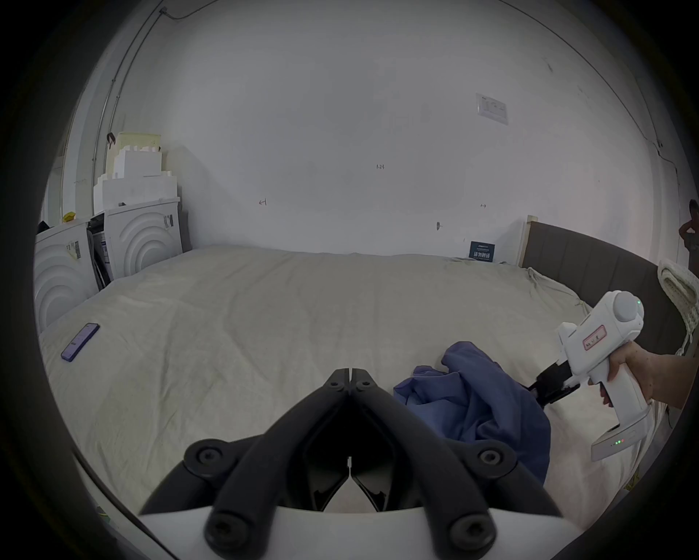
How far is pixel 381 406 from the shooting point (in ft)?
0.24

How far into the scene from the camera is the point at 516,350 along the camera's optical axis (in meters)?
0.34

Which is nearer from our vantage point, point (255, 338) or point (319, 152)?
point (255, 338)

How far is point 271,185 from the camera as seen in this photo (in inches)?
39.99

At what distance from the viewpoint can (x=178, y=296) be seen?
18.62 inches

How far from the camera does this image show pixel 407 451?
1.88 inches

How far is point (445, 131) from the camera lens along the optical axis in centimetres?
84.2

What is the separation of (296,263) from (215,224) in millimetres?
765

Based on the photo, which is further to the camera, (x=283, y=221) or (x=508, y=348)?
(x=283, y=221)

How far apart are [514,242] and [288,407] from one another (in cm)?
141.5

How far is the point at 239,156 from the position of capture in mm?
955

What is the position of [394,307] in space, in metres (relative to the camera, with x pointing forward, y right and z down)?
(0.518, 0.114, 0.068)

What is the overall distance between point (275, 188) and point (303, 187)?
16.4 cm

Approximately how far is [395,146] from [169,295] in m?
1.16

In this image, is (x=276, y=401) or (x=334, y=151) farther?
(x=334, y=151)

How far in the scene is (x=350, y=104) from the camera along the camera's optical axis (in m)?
0.83

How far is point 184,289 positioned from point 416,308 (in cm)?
70.0

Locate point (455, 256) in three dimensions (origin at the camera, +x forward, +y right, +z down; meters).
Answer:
(1.084, 0.605, -0.142)

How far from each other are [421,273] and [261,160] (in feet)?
3.37

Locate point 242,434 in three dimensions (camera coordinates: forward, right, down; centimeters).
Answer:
(18.9, -13.6, 19.3)

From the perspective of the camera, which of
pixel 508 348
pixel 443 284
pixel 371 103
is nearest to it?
pixel 508 348

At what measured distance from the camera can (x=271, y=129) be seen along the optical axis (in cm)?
89.6

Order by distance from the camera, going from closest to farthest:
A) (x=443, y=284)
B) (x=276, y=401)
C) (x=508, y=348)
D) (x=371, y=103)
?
(x=276, y=401) → (x=508, y=348) → (x=443, y=284) → (x=371, y=103)
